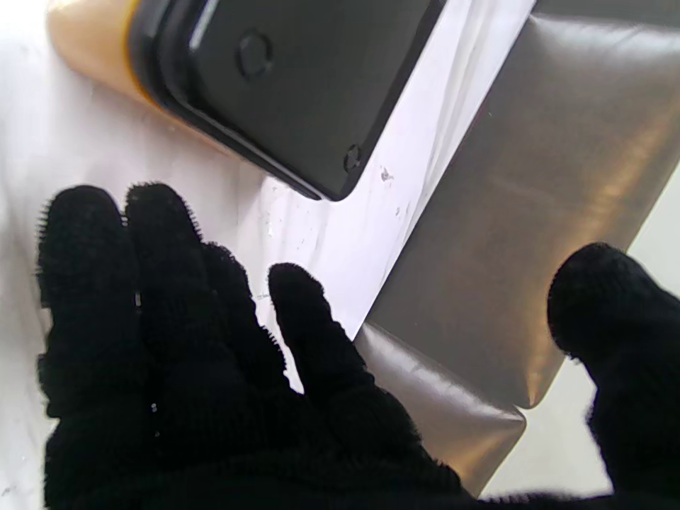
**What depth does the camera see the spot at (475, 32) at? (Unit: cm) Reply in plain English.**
The distance from the camera to the spot at (475, 32) is 37.2 centimetres.

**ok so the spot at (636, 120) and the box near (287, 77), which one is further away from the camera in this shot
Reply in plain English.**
Of the pair the spot at (636, 120) and the box near (287, 77), the one farther out is the spot at (636, 120).

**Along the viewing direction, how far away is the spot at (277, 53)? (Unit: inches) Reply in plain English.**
Measured from the camera, the spot at (277, 53) is 4.1 inches away.

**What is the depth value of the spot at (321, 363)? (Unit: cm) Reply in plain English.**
The range from the camera to the spot at (321, 363) is 11.6 centimetres.

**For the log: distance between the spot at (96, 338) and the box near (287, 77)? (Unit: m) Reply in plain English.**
The Euclidean distance from the spot at (96, 338) to the box near (287, 77) measures 0.084 metres.

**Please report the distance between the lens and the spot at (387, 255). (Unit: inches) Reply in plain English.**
From where the picture was taken, the spot at (387, 255) is about 16.8 inches away.

